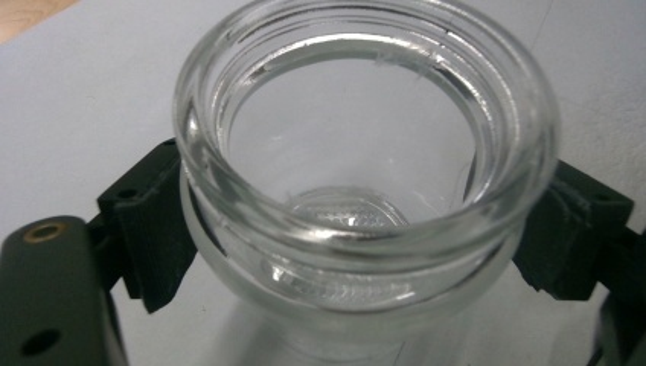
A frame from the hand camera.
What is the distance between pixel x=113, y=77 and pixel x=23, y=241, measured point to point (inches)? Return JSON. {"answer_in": 7.0}
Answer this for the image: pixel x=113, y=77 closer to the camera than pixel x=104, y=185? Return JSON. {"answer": false}
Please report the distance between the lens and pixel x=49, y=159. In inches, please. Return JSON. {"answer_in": 6.7}
